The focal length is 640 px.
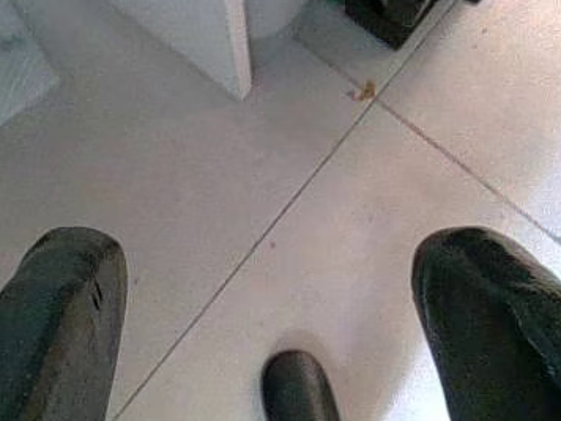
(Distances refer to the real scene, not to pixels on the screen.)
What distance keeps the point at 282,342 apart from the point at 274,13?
31.4 cm

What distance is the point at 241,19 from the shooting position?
0.461 meters

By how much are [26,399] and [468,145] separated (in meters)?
0.649

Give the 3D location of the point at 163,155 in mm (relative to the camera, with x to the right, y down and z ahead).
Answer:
(-122, -57, 656)

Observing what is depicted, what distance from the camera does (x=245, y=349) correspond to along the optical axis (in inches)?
25.23

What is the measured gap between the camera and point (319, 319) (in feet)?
2.119

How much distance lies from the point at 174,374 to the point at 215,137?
244 mm

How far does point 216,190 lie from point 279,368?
18.9 cm

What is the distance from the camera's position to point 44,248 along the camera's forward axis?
0.284 ft

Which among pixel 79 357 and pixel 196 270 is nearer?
pixel 79 357

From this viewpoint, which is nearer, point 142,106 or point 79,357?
point 79,357

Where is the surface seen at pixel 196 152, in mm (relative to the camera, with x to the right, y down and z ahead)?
(-88, -60, 658)

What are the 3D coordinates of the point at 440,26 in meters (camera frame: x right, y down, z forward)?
(0.163, -0.189, 0.676)

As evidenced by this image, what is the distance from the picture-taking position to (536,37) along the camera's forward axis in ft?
2.222

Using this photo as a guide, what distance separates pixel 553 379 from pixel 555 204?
2.112ft

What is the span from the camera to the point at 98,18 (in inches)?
26.08

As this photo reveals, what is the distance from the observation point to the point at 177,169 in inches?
25.81

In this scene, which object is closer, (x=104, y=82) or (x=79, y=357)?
(x=79, y=357)

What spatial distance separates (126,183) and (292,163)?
0.171 metres

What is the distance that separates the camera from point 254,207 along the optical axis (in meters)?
0.655

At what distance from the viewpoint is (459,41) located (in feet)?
2.214
